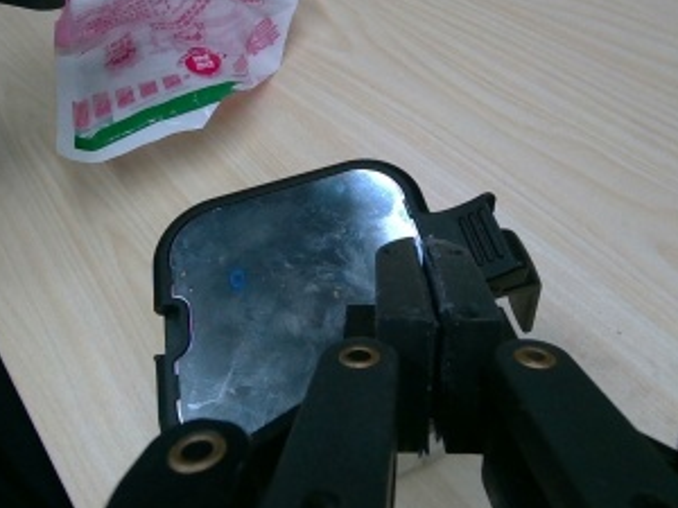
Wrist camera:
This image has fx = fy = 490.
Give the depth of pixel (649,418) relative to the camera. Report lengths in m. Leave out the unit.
0.170
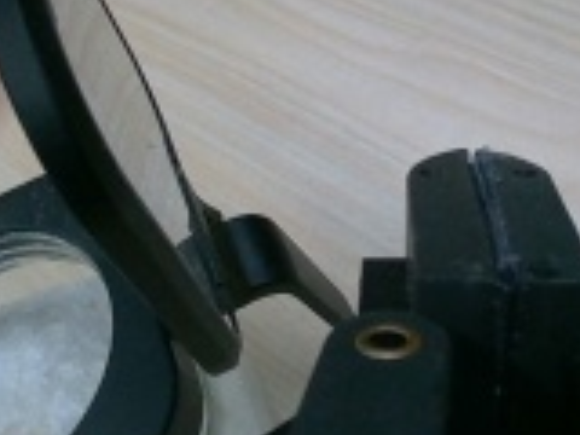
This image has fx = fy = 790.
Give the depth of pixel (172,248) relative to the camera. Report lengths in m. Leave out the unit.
0.079
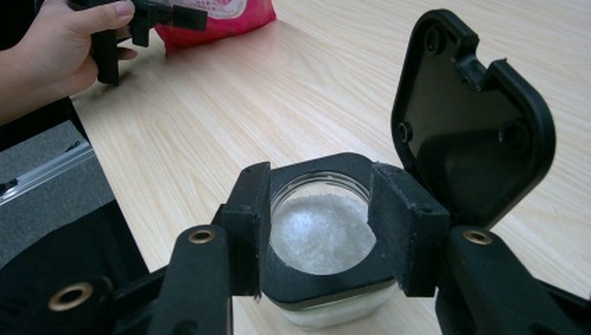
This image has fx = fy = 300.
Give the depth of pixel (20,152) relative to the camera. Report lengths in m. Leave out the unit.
1.242
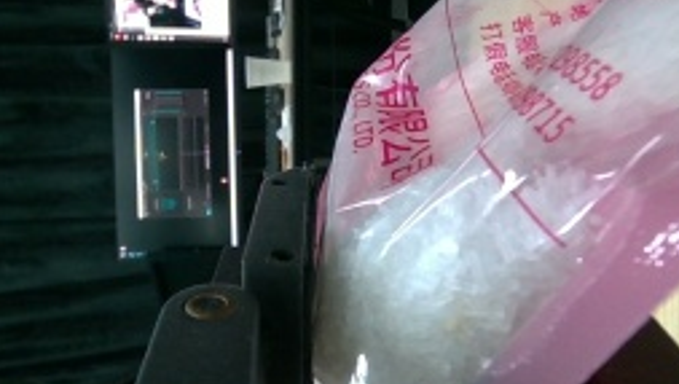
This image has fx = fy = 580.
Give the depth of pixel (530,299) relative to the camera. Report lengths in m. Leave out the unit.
0.065
